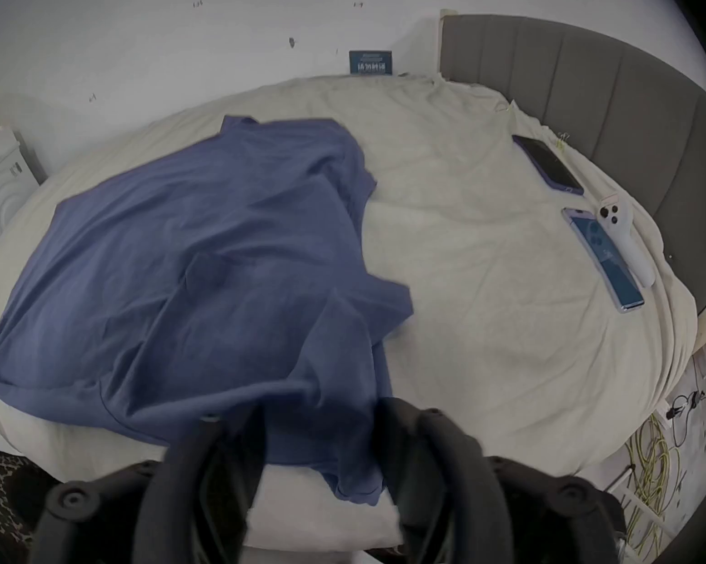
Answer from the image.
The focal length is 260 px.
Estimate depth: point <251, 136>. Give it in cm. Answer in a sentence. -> The range from the camera to point <251, 136> is 33.9 centimetres.
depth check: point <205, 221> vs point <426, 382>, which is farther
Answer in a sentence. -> In this photo, of point <205, 221> and point <426, 382>, the more distant one is point <205, 221>.
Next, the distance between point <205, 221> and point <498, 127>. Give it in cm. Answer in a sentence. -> Point <498, 127> lies at a distance from point <205, 221> of about 53.2 centimetres.
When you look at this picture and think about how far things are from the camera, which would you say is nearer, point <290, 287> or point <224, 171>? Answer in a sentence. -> Of point <224, 171> and point <290, 287>, the one nearer the lens is point <290, 287>.
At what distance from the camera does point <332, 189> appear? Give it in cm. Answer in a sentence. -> The distance between the camera and point <332, 189> comes out to 25.2 centimetres.
